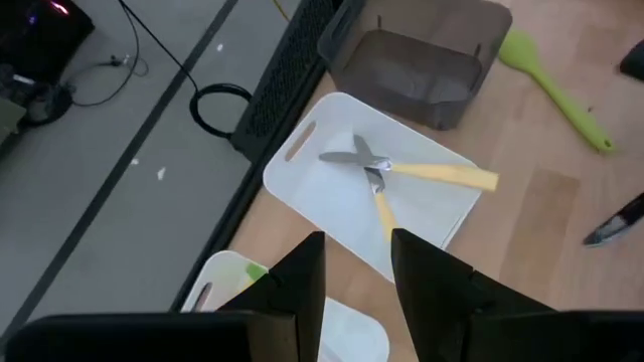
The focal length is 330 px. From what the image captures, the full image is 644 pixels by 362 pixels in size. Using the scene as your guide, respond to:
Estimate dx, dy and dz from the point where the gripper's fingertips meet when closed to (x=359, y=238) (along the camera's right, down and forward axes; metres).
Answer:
(0.031, 0.046, 0.275)

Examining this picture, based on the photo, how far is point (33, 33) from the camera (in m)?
1.693

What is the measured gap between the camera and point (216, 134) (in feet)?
4.665

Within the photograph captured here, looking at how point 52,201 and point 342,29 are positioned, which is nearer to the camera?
point 342,29

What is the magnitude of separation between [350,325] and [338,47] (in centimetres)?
33.6

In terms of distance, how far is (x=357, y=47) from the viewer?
0.470m

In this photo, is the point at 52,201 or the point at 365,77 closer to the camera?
the point at 365,77

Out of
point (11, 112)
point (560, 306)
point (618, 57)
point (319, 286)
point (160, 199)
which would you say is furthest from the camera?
point (11, 112)

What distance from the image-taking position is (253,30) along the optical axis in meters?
1.645

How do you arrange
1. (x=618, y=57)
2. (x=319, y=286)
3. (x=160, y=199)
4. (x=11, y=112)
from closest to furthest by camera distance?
(x=319, y=286) < (x=618, y=57) < (x=160, y=199) < (x=11, y=112)

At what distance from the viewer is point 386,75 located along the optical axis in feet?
1.480

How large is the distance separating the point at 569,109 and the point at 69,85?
7.354 ft

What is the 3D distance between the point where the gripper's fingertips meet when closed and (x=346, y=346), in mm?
284

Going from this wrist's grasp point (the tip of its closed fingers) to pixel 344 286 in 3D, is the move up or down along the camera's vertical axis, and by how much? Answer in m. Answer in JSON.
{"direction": "down", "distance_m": 0.098}

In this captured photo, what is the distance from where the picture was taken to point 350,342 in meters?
0.347

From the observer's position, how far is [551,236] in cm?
34.7

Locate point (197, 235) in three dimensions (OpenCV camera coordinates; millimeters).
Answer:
(-521, 212, 1333)

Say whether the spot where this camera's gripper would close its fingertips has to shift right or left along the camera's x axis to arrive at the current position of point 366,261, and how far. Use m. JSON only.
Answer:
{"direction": "right", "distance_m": 0.034}

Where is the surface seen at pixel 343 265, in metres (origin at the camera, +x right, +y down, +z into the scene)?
(0.022, 0.095, 0.379)

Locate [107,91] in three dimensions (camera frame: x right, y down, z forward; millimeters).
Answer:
(-1154, -493, 1709)

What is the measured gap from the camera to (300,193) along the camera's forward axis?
0.417m

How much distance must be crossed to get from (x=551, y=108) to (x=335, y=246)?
1.023 ft

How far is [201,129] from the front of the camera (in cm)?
150.5

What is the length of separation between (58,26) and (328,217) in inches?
87.09

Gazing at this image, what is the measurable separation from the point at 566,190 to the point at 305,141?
29.9cm

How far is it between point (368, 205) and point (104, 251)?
145.1cm

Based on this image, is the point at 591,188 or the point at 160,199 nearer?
the point at 591,188
